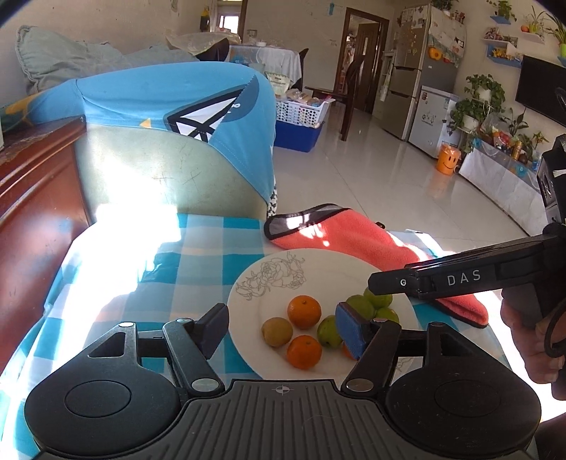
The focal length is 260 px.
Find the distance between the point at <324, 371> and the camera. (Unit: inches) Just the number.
8.4
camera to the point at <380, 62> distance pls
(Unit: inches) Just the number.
136.2
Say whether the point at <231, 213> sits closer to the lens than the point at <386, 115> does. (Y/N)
Y
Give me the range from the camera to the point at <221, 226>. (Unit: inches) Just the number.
15.2
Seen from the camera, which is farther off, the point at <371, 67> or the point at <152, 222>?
point at <371, 67>
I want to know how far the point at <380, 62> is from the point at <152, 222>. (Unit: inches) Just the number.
184.6
